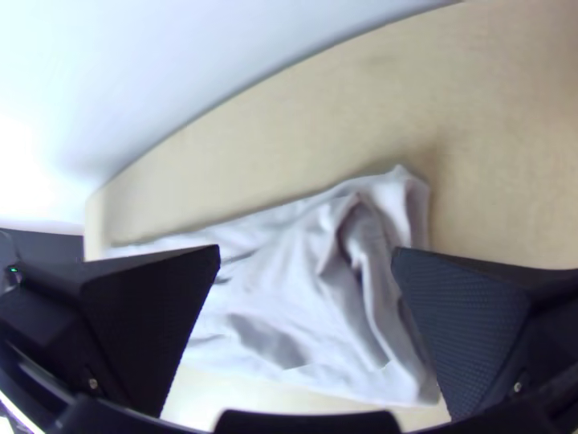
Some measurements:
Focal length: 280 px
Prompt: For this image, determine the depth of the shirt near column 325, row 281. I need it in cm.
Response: 20.7 centimeters.

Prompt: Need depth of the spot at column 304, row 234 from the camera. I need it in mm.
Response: 225 millimeters.

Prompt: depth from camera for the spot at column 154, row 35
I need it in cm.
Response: 22.6 centimeters.

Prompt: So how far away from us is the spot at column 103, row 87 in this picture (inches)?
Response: 11.0 inches.

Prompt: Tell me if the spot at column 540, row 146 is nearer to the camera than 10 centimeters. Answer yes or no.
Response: No.

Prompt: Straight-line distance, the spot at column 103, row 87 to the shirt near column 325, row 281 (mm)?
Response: 360 millimeters.

